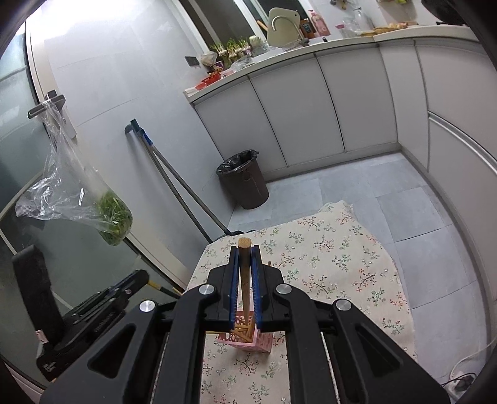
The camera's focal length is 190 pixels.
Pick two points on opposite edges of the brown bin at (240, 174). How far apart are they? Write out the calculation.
Real span ≈ 37.3 cm
Edge pixels: (234, 155), (259, 205)
Span in pixels = √((259 − 234)² + (205 − 155)²) = 56 px
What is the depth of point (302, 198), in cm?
110.9
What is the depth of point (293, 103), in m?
0.97
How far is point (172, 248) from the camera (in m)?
0.77
